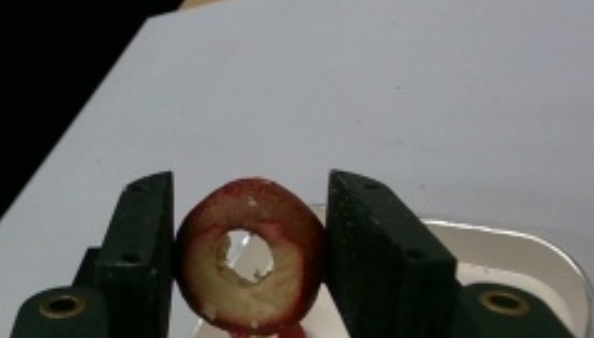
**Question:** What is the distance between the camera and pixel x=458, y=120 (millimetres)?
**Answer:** 279 mm

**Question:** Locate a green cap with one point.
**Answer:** I can't see the green cap here.

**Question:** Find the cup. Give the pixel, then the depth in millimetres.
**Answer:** I can't find the cup in this picture.

